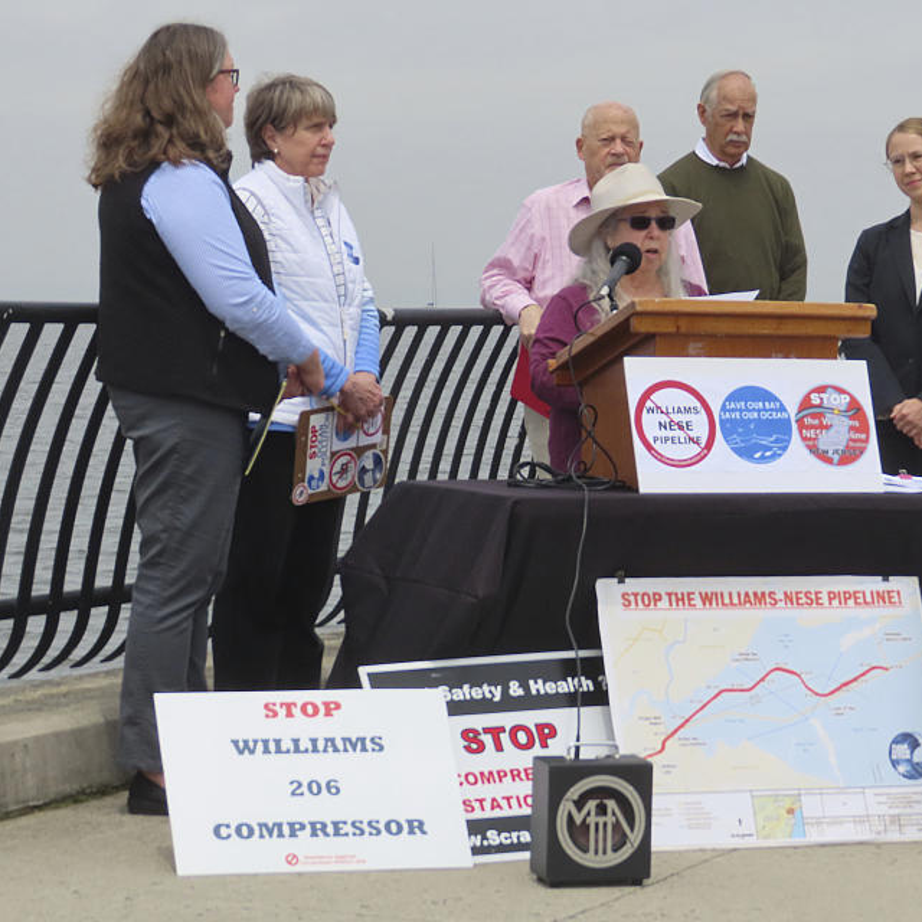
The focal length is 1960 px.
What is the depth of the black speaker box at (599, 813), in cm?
450.8
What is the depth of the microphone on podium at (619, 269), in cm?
520.7
